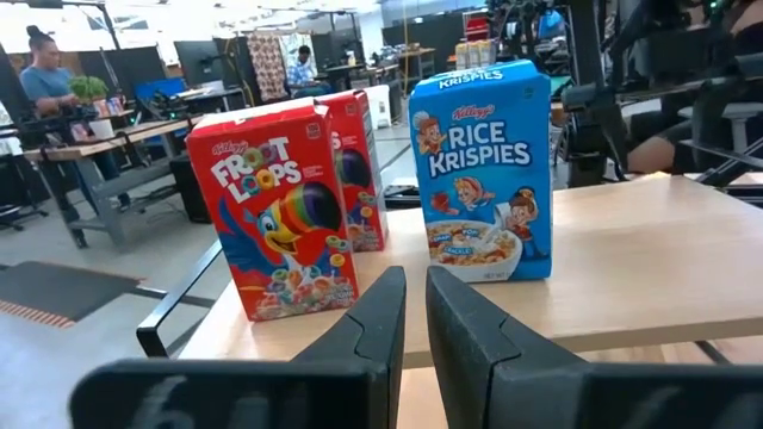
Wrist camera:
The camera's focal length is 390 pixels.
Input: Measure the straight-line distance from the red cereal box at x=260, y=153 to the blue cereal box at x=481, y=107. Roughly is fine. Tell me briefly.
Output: ~12 centimetres
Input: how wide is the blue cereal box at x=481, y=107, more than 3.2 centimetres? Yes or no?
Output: Yes.
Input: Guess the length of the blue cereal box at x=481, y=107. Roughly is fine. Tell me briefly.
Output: About 12 centimetres.
